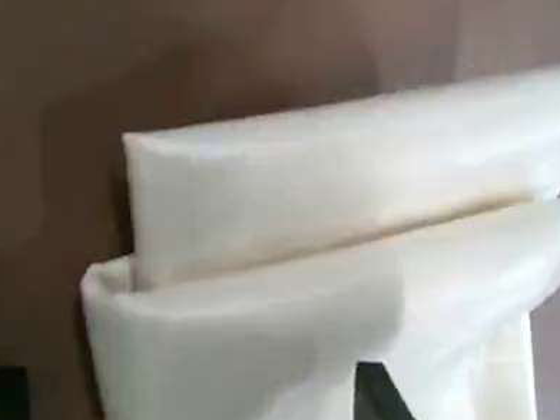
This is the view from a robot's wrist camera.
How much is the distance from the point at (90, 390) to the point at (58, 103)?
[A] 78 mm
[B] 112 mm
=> [A]
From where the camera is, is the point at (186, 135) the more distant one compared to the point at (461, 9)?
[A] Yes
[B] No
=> [B]
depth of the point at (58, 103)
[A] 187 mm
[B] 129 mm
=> [B]
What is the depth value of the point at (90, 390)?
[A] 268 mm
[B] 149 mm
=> [B]
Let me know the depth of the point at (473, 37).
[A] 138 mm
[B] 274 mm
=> [B]
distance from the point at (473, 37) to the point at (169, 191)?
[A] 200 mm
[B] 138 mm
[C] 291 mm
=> [A]
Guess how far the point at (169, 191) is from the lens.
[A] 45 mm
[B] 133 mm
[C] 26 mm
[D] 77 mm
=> [B]
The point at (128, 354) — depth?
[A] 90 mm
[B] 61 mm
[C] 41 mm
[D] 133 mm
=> [D]
